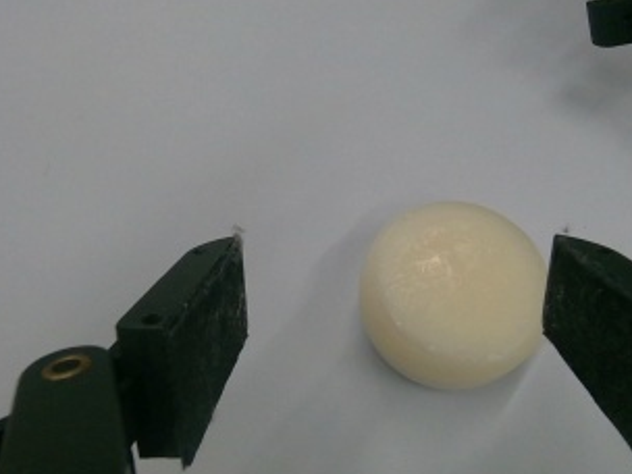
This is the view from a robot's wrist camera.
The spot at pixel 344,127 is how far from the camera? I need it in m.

~0.235 m.

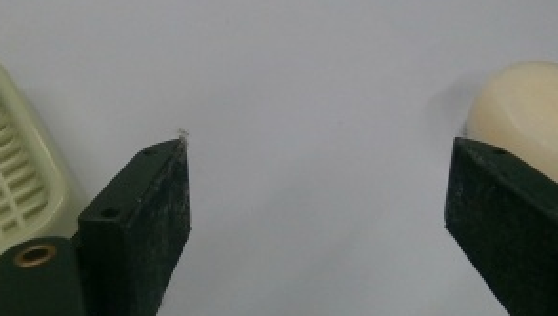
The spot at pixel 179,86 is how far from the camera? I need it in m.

~0.244 m.

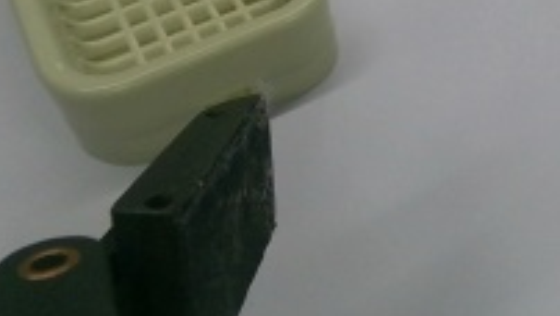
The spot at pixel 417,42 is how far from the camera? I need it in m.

~0.204 m.

